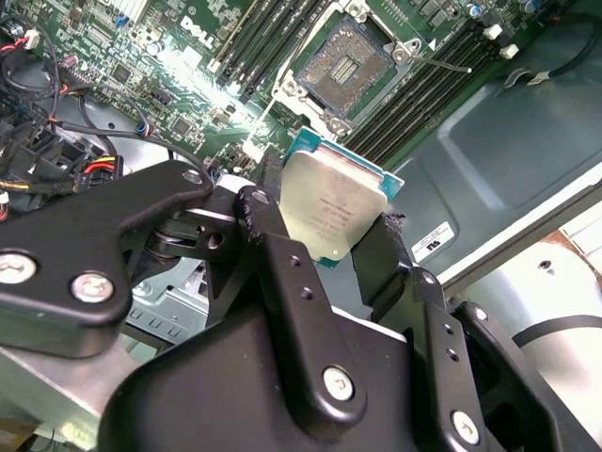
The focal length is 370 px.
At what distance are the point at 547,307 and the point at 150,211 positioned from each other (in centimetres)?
38.6

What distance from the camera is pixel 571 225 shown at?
15.60 inches

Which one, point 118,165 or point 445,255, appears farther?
point 118,165

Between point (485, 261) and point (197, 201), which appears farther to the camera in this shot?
point (485, 261)

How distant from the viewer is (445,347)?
0.086 metres

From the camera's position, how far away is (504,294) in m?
0.376

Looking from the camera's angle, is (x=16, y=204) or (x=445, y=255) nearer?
(x=445, y=255)

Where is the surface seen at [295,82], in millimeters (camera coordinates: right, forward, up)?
(-3, 285, 109)

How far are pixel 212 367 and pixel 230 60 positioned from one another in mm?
264

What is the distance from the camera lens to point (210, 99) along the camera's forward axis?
0.299 meters

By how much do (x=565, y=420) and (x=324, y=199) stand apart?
3.78 inches

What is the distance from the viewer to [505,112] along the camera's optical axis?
0.260 metres

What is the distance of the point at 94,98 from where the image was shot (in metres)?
0.306

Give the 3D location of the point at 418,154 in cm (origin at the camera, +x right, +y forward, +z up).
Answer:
(10.0, 31.4, 5.8)

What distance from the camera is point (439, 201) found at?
25.9cm

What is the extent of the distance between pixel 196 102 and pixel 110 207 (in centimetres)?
24.6

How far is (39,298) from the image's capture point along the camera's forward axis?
0.177 ft

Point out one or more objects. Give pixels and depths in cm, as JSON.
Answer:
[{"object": "cpu", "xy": [334, 188], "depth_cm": 14.1}]
